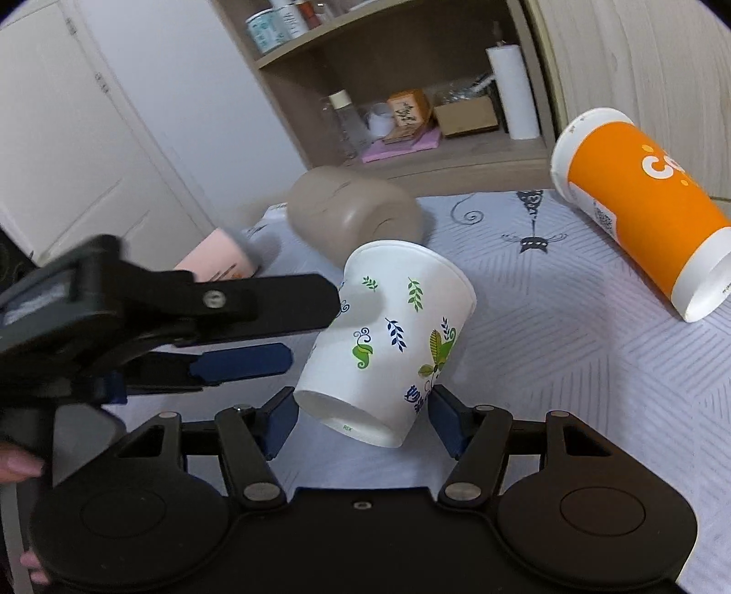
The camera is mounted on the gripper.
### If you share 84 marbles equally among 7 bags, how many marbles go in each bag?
Each bag gets 12 marbles.

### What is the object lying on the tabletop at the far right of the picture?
An orange and white cup

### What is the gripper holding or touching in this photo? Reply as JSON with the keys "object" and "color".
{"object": "cup with a leaf print", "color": "white"}

### Work out how far the white leaf-print cup at (389,338) is from the camera's viewpoint.
Around 0.121 m.

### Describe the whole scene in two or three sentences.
A black gripper holds a white cup with green and blue leaf designs above a pale, patterned tabletop. An orange and white cup lies on its side at the right, and blurry beige and pinkish objects sit behind the gripper. In the background is a wooden shelf unit holding small boxes, bottles and a white roll.

### I want the one farther from the camera, point (270,151) or point (503,186).
Point (270,151).

### Now determine: point (373,284) or point (219,159), which is farther from the camera?
Point (219,159).

### So how far away from us is point (531,463) in this picture?
Around 0.122 m.

